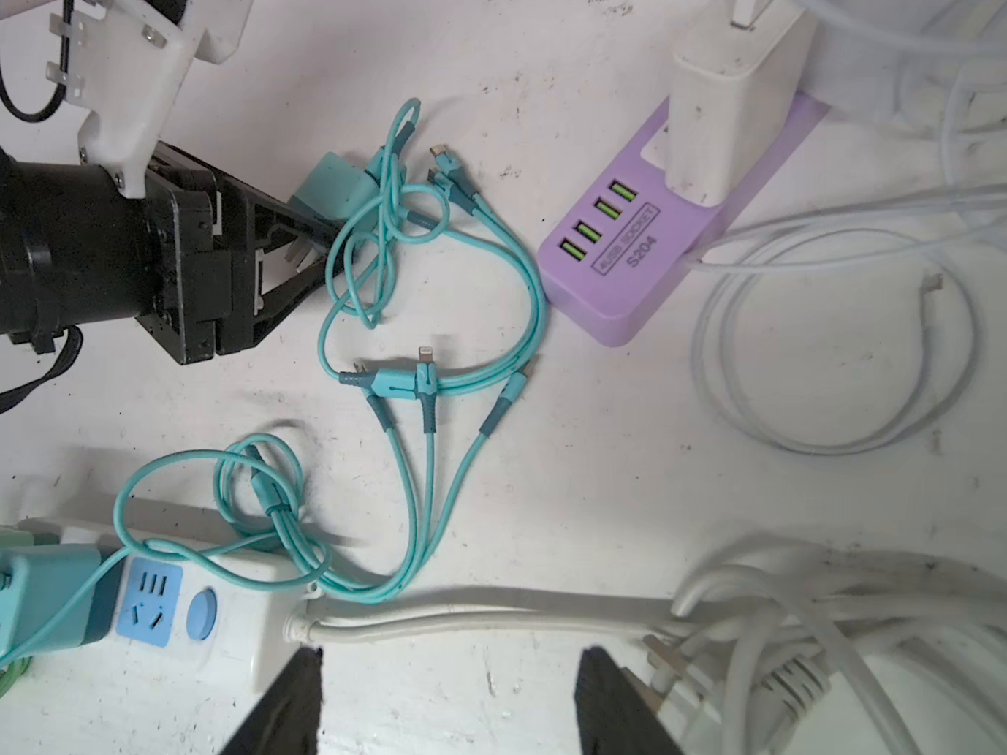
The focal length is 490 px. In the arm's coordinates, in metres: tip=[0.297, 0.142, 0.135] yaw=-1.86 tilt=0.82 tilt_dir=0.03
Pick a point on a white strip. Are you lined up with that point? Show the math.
White strip: at (238, 619)
Where the gripper would land if lowered straight down: (537, 609)
Offset right in the image ≈ -0.128 m
Offset up in the image ≈ -0.006 m
Image right, in the arm's axes = (cos(yaw), sin(yaw)) = (cos(-1.86), sin(-1.86)) = (-0.285, -0.958)
Image up, in the arm's axes = (-sin(yaw), cos(yaw)) = (0.958, -0.285)
Move = offset right · image right + offset up · image up = -0.128 · (-0.285, -0.958) + (-0.006) · (0.958, -0.285) = (0.031, 0.124) m
New position = tip + move = (0.297, 0.142) + (0.031, 0.124) = (0.328, 0.266) m
Length of the move = √(0.031² + 0.124²) = 0.128 m
Lined up (within 0.02 m)? 0.128 ≥ 0.02, so no
